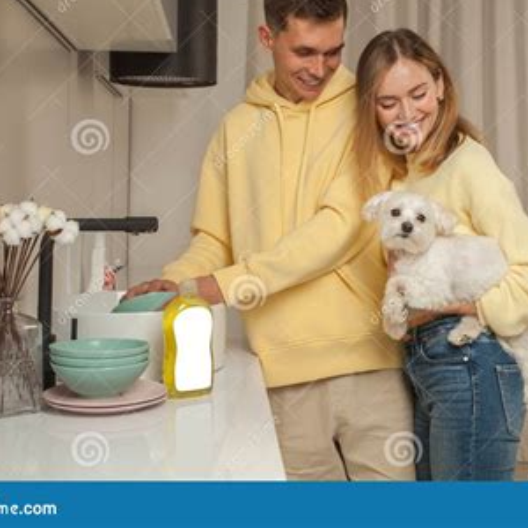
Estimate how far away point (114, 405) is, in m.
0.944
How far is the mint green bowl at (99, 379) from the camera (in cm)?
93.9
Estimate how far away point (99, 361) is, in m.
0.938
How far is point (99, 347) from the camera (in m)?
0.975
